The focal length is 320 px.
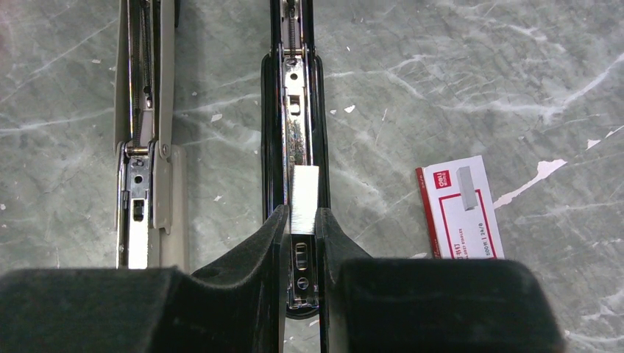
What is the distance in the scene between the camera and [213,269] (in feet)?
0.253

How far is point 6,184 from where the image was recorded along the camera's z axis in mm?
182

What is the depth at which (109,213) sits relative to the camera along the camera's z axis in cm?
18.5

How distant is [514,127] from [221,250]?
0.202m

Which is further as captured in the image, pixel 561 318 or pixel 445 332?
pixel 561 318

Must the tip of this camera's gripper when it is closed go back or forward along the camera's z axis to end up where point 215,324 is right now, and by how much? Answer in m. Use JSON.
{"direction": "back", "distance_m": 0.100}

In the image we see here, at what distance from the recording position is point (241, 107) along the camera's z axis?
196 millimetres

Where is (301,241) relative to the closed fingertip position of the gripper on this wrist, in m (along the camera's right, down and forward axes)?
(-0.002, 0.013, 0.004)

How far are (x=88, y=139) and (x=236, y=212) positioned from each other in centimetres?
9.8

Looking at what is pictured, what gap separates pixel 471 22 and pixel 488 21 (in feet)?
0.040

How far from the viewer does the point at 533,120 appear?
0.210m

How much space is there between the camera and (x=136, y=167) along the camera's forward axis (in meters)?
0.164

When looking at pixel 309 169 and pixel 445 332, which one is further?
pixel 309 169

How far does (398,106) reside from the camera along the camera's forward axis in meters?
0.204

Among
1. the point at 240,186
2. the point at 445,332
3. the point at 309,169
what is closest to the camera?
the point at 445,332

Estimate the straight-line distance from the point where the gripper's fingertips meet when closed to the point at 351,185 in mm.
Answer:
56

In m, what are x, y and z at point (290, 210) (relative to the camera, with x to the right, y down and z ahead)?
(-0.013, 0.017, 0.149)

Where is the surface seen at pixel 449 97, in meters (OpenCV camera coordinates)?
(0.085, -0.050, 0.207)

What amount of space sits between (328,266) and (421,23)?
19.1 centimetres

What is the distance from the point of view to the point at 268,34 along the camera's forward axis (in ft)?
0.660

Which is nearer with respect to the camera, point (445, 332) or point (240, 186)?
point (445, 332)

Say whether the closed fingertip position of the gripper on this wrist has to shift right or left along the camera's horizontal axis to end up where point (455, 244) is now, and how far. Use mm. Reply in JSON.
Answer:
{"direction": "right", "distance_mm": 87}

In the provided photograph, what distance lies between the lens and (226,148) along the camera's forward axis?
193mm

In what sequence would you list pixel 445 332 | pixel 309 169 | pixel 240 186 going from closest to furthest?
1. pixel 445 332
2. pixel 309 169
3. pixel 240 186

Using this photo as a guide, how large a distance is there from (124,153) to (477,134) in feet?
0.681

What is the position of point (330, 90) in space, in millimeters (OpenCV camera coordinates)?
(8, -53, 201)

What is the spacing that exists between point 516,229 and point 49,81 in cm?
30.2
